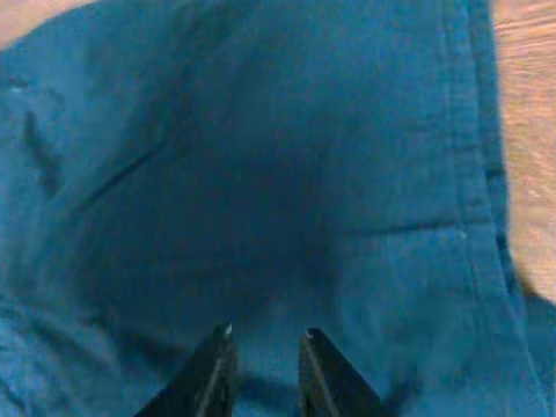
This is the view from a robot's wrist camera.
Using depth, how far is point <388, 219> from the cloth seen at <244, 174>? 3.4 inches.
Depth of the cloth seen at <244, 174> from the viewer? 8.8 inches.
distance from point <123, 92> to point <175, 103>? 2.0 inches.
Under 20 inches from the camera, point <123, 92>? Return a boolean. True
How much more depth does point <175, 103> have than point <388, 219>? 2.6 inches.
